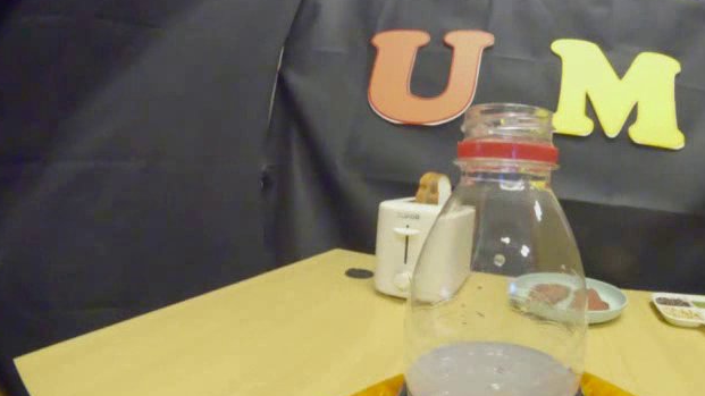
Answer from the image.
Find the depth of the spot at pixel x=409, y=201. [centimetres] 64.6
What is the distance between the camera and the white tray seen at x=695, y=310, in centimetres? 38.6
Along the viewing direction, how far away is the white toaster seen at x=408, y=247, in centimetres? 55.4
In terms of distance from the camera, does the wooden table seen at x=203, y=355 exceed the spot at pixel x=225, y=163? No.
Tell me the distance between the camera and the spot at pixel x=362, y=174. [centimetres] 91.8
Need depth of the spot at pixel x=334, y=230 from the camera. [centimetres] 96.3
